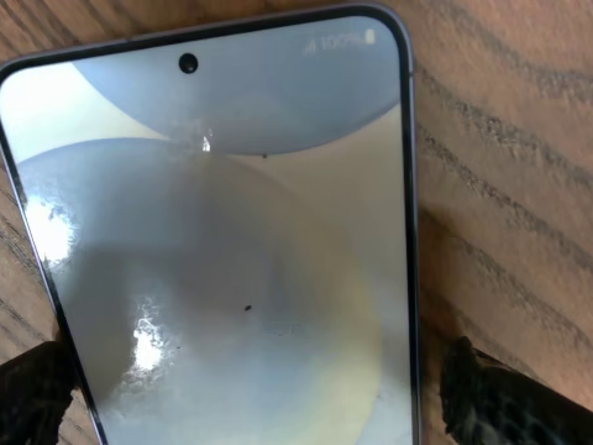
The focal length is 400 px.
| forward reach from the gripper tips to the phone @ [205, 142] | 0.6 cm |
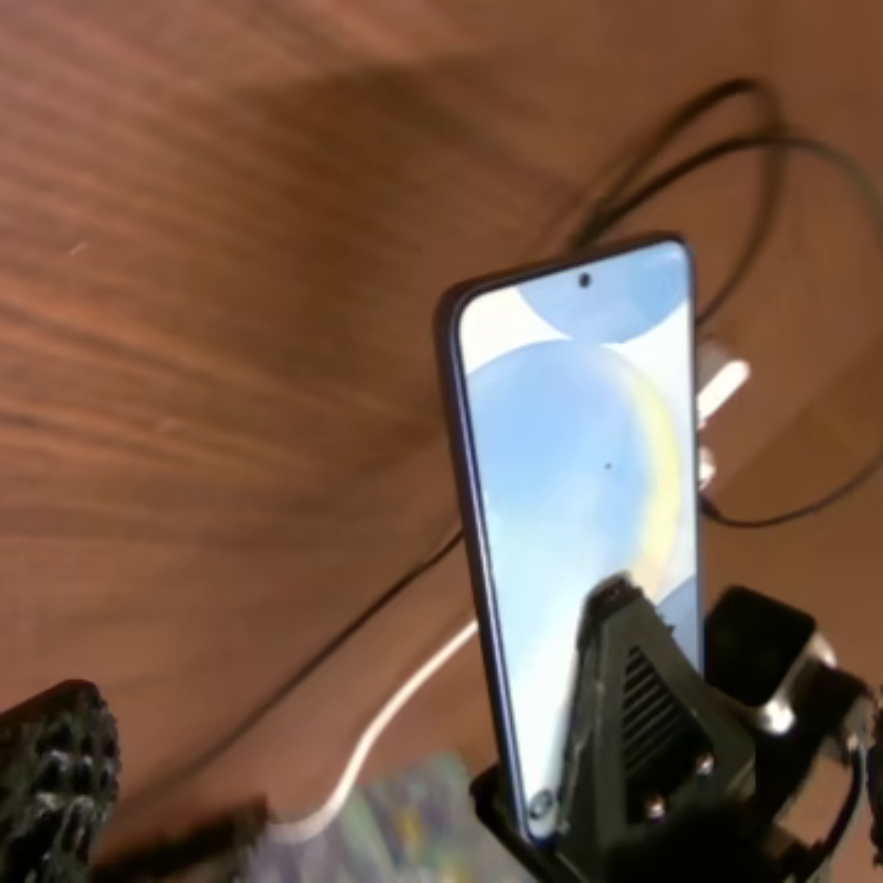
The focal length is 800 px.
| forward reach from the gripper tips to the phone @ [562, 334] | 10.1 cm |
